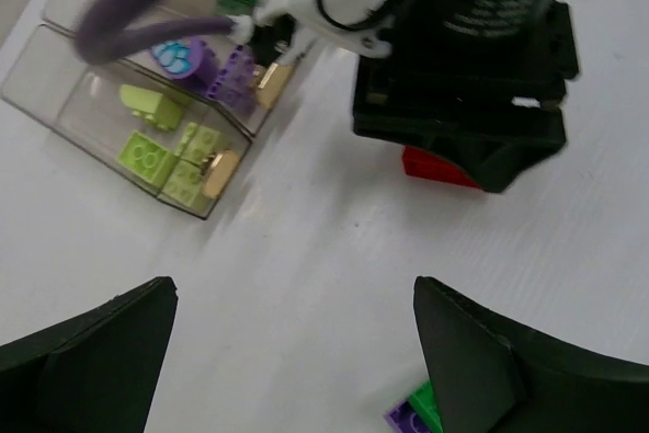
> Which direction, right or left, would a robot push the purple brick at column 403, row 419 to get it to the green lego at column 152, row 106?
left
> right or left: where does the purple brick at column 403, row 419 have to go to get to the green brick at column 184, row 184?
left
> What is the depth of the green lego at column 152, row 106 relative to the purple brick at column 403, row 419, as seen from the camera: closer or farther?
farther
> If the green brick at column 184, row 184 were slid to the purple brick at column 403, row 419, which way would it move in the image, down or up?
down
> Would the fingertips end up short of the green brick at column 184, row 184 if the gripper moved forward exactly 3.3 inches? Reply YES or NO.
YES
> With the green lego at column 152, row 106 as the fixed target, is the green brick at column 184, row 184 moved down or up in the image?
up
